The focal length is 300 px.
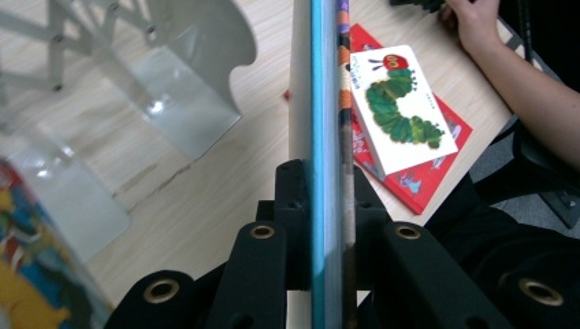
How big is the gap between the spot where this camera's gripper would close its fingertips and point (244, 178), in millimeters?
260

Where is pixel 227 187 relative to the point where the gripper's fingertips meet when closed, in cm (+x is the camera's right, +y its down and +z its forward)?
(-8.5, 1.9, 24.4)

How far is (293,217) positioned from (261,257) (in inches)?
0.72

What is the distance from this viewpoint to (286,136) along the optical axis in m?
0.39

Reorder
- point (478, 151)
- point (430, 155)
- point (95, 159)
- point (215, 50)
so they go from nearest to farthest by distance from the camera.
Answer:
point (215, 50) < point (95, 159) < point (430, 155) < point (478, 151)

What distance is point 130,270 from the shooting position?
0.31 metres

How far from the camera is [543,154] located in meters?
0.49

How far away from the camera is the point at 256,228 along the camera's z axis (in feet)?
0.24

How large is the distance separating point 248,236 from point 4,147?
1.231 ft

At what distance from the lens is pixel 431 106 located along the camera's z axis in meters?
0.43

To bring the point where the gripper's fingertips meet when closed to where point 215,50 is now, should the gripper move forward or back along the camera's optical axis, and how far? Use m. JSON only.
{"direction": "forward", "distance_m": 0.186}

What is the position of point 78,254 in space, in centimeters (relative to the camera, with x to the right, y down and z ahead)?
(-21.8, 9.2, 30.3)

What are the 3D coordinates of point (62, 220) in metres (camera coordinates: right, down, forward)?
(-0.237, 0.057, 0.307)

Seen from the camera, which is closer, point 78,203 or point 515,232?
point 78,203

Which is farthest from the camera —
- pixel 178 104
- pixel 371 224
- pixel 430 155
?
pixel 430 155

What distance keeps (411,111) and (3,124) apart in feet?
1.54

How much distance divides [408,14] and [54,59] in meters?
0.50

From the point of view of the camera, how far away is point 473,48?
1.584ft

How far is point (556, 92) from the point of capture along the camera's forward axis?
45.1 cm

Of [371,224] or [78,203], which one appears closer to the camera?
[371,224]

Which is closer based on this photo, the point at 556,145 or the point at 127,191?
the point at 127,191

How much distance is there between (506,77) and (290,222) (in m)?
0.55

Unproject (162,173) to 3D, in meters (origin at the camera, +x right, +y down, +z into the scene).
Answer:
(-0.148, 0.010, 0.343)

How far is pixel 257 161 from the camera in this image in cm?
37.5

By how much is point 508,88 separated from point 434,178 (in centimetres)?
21.7

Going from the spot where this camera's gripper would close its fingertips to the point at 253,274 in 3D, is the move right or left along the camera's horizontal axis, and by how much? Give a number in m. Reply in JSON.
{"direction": "left", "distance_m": 0.017}

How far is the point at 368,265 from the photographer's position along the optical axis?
7.9cm
